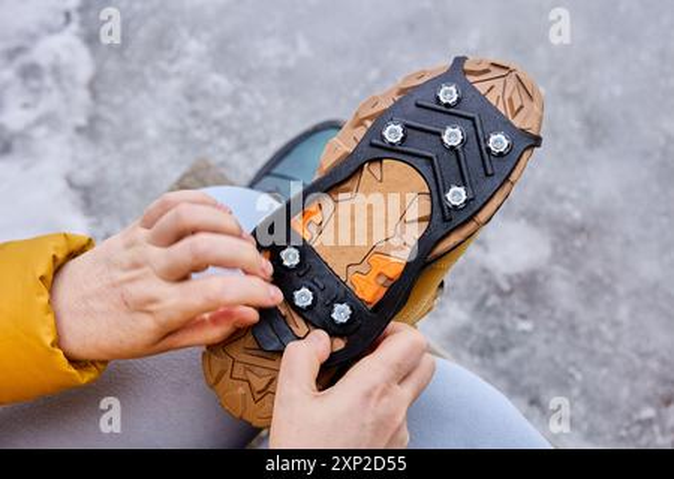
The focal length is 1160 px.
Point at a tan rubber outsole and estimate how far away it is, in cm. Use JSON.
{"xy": [358, 262], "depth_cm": 71.0}
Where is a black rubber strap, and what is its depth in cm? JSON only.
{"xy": [442, 213], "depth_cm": 70.4}
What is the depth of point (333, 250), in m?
0.715
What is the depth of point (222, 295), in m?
0.643
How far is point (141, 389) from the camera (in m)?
0.723
